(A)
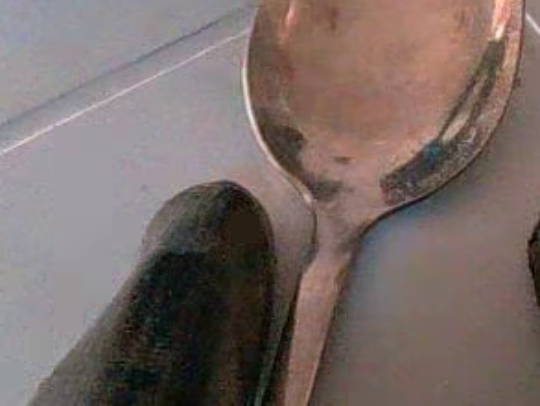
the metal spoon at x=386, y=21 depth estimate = 11.7 centimeters.
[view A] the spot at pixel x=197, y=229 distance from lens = 9.2 centimeters.
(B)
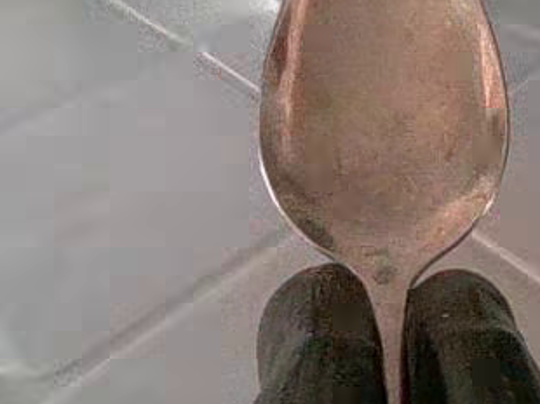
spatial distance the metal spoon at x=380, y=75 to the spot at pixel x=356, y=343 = 6.0 centimeters.
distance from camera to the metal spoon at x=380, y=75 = 12.2 centimeters.
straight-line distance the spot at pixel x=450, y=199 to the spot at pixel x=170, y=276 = 6.8 centimeters.
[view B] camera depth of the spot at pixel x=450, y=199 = 11.7 centimeters.
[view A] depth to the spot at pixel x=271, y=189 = 11.4 centimeters.
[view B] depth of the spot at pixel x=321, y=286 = 9.6 centimeters.
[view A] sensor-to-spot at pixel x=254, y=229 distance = 10.0 centimeters.
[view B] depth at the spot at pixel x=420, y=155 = 11.9 centimeters.
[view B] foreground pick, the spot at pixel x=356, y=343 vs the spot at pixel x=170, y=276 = The spot at pixel x=356, y=343.
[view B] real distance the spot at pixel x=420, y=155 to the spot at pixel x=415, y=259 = 1.8 centimeters.
